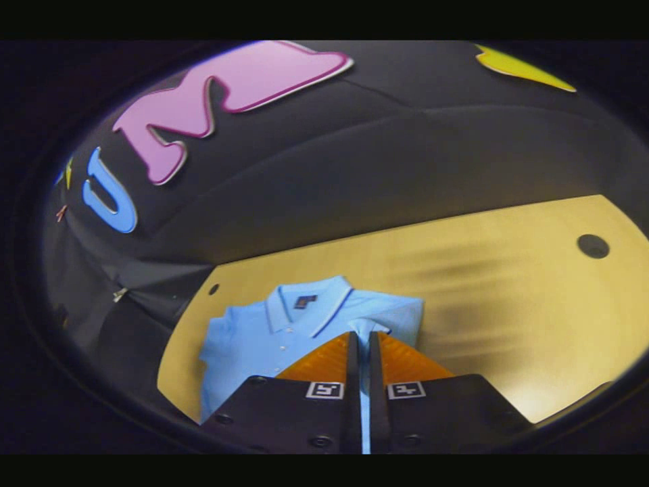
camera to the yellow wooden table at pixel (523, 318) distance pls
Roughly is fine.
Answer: Looks like 13 centimeters.
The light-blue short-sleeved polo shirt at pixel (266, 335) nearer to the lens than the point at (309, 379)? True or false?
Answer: false
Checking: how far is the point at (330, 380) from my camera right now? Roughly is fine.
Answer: Around 8 centimeters.
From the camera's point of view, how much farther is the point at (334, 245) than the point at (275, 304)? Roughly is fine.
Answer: Something like 7 centimeters.
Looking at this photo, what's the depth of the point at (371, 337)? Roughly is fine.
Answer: 13 centimeters, roughly.
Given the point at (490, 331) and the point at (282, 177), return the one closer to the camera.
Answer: Should be the point at (490, 331).
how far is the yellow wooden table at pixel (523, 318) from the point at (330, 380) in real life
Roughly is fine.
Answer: I'd say 23 centimeters.
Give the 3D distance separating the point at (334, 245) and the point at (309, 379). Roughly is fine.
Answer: That's roughly 36 centimeters.
